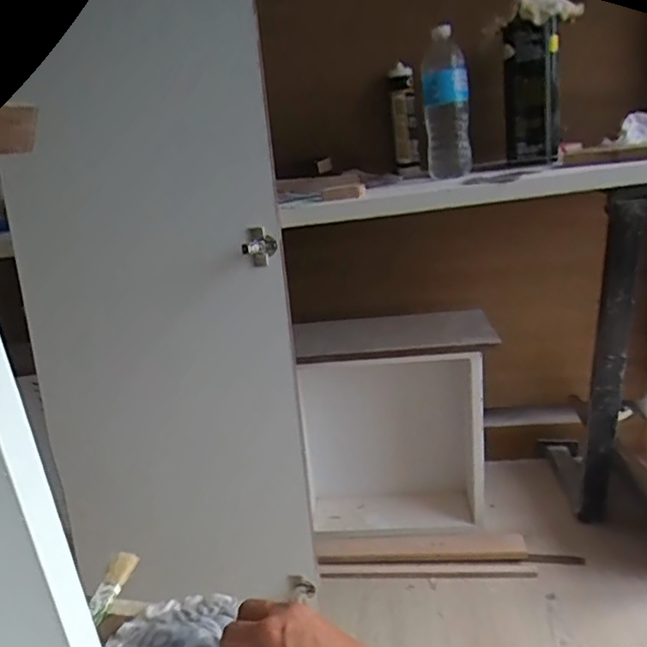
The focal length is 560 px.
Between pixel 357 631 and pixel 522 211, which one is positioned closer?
pixel 522 211

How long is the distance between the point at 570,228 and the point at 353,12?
0.583 m

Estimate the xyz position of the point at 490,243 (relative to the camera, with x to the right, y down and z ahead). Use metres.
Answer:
(0.325, -0.156, 1.096)

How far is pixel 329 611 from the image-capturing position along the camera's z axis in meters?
1.081

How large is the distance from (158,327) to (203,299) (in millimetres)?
103

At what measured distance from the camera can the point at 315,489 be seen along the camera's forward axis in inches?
54.62

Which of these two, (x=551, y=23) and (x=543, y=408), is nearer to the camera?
(x=551, y=23)

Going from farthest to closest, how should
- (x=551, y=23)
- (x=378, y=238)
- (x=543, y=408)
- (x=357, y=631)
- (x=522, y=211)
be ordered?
(x=543, y=408) → (x=378, y=238) → (x=357, y=631) → (x=522, y=211) → (x=551, y=23)

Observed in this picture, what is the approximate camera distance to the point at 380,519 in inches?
50.79

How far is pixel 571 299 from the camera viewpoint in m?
1.239

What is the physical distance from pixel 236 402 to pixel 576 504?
30.87 inches

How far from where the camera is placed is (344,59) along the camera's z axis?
3.817 ft

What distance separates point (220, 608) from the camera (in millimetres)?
548

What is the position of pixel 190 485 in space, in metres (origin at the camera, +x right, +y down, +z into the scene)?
(-0.239, 0.289, 1.007)

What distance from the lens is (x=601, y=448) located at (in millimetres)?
1115

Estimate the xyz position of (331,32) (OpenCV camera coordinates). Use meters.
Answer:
(0.017, -0.596, 1.152)

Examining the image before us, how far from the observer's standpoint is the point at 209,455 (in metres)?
1.005

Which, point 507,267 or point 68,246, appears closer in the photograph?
point 68,246

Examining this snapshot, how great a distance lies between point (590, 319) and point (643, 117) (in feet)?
1.693

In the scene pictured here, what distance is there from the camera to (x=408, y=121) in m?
1.152

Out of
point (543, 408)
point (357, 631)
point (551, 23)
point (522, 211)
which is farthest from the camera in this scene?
point (543, 408)

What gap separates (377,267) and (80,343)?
666 millimetres

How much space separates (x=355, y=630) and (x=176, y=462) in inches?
18.29
